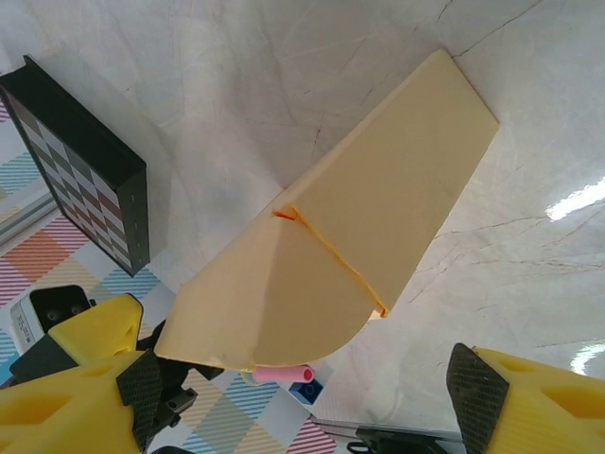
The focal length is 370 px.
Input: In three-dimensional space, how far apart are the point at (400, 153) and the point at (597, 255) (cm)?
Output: Straight line: 11.5 cm.
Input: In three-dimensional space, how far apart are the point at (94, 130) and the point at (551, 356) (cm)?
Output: Straight line: 44.9 cm.
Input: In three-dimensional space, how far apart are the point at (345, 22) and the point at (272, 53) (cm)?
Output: Straight line: 5.0 cm.
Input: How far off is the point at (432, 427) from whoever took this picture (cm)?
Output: Roughly 41.1 cm from the viewpoint.
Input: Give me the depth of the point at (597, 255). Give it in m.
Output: Around 0.163 m.
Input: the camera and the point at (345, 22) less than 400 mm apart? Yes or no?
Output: yes
